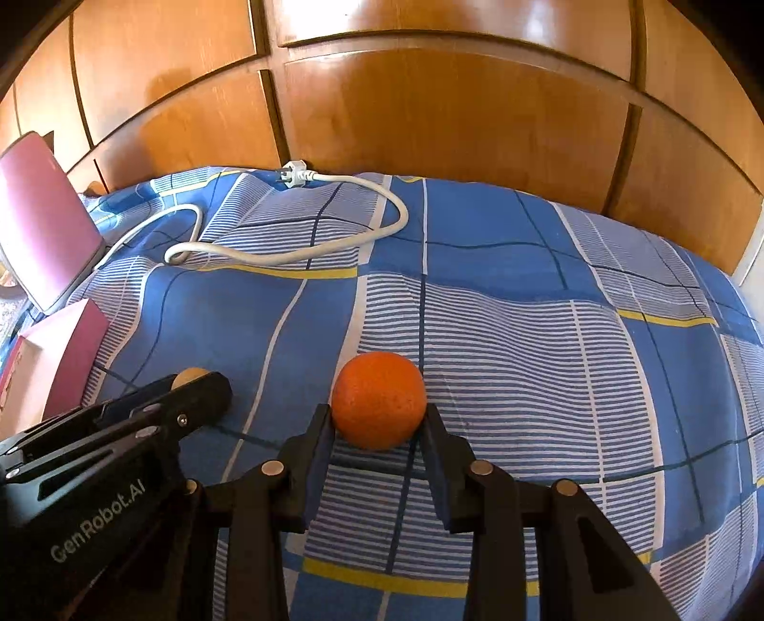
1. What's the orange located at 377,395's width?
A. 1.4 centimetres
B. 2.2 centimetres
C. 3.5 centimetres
C
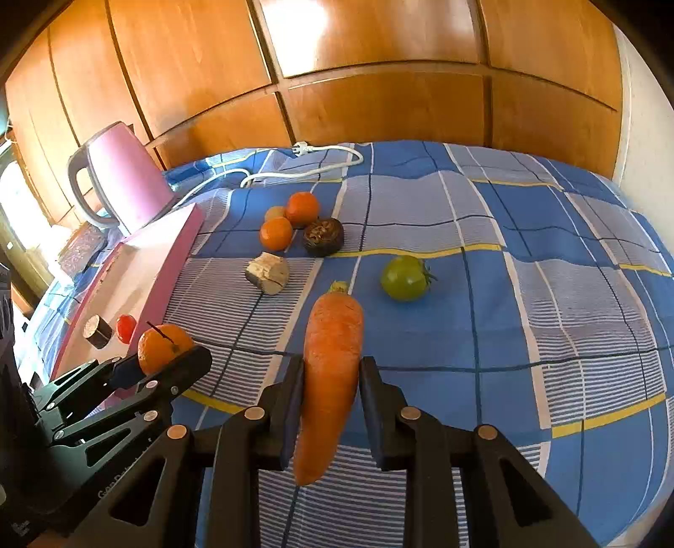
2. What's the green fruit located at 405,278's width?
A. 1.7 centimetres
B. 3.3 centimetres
B
